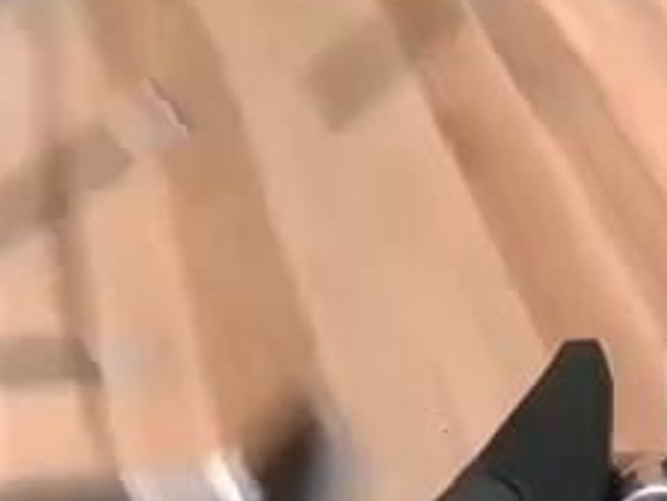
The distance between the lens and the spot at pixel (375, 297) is 0.418 metres.
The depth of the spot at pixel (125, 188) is 0.499 metres.
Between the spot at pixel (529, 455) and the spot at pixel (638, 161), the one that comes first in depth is the spot at pixel (529, 455).
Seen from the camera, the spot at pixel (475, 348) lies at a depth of 0.389 metres.
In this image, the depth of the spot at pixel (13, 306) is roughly 0.478 metres.
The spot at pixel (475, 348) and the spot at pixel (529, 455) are 0.318 metres apart.
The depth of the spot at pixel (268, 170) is 0.479 metres.
